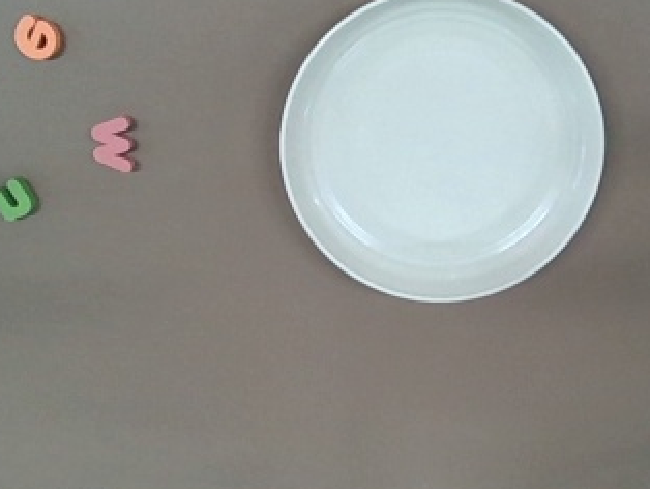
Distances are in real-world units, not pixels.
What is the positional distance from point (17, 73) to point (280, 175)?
17.6 cm

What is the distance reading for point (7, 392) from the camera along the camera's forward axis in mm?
609

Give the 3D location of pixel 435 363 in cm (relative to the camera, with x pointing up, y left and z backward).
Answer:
(-8.4, -7.9, -56.2)

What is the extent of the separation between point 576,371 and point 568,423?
42mm

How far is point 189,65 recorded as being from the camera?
509 mm

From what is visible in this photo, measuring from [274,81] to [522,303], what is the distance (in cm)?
22.1

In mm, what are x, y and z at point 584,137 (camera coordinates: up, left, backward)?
(65, -160, -478)

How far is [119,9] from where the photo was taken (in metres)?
0.501

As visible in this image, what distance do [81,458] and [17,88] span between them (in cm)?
27.7

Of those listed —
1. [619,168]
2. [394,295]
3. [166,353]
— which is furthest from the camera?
[166,353]

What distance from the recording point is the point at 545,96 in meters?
0.484

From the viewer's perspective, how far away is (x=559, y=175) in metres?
0.495

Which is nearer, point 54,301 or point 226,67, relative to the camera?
point 226,67

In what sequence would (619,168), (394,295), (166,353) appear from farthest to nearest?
(166,353) > (394,295) > (619,168)

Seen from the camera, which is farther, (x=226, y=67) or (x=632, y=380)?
(x=632, y=380)

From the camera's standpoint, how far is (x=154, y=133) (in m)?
0.527

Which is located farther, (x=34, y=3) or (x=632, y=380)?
(x=632, y=380)

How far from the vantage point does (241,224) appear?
1.780 ft

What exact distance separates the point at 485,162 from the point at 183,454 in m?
0.312

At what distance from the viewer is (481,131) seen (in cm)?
49.8

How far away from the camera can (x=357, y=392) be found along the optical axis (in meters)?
0.578

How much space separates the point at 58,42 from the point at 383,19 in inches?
7.96

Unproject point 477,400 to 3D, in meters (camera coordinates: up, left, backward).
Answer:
(-0.112, -0.109, -0.569)
